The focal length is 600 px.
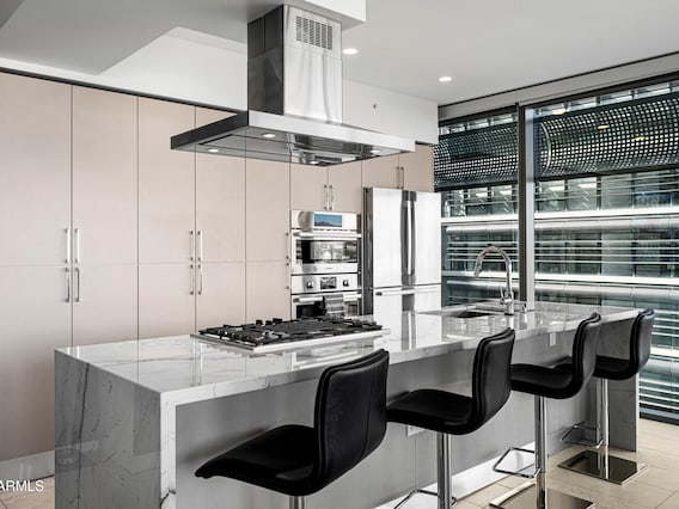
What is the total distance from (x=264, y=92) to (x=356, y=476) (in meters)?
1.83

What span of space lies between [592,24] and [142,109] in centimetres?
294

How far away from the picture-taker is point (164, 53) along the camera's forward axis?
13.2 ft

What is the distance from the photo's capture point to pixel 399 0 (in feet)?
11.3

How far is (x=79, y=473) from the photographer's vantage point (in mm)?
2254

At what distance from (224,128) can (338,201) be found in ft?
8.35

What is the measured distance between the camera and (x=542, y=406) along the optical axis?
10.5ft

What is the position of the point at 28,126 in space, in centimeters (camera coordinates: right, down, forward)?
(-182, -75, 352)

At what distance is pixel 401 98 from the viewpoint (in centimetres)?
553

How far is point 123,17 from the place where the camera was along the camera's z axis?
2.86 meters

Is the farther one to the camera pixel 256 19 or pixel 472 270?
pixel 472 270

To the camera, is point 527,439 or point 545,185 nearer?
point 527,439

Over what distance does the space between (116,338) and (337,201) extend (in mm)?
2120

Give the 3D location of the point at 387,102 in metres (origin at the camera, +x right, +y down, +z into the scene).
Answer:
(0.44, -1.37, 5.41)

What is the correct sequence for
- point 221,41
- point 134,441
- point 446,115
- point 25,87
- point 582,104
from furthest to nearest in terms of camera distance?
point 446,115, point 582,104, point 221,41, point 25,87, point 134,441

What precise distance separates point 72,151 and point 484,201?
3.71 meters

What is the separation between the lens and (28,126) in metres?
3.52

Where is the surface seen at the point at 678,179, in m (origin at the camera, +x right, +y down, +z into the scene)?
(2.57, -0.57, 4.55)

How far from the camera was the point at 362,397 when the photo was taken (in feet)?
6.29

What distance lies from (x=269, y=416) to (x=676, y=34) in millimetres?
3678

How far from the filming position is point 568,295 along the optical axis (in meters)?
5.19

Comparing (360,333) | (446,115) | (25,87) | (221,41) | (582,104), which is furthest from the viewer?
(446,115)

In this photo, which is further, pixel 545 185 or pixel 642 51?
pixel 545 185
